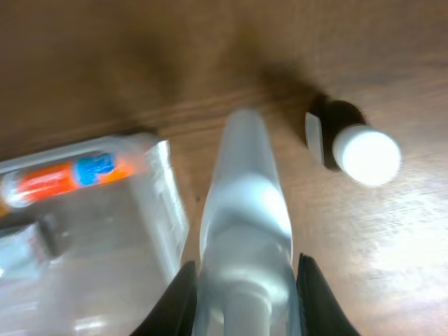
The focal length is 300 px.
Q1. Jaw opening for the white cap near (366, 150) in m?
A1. 0.038 m.

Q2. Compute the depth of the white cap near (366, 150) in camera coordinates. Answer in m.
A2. 0.166 m.

